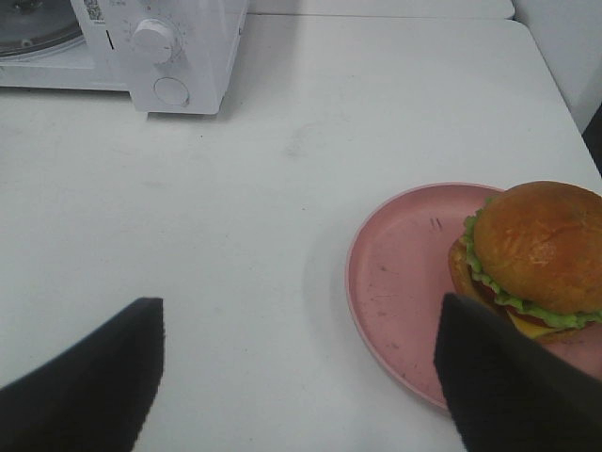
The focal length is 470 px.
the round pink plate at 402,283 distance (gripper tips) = 29.6 cm.
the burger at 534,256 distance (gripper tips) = 24.4 cm.
